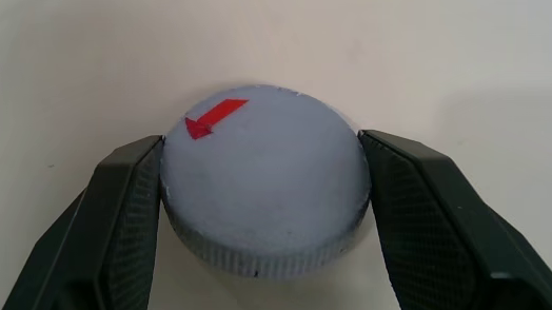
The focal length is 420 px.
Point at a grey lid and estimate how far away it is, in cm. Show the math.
Location: (265, 177)
Endpoints: (161, 181), (370, 181)
Apparent span = 370 - 161 = 209 px
Real span ≈ 4.5 cm
Depth = focal length · real span / apparent span = 420 · 4.5 / 209 = 9.0 cm
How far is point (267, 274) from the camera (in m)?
0.08
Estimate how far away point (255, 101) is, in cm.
10.1
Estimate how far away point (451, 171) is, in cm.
7.0
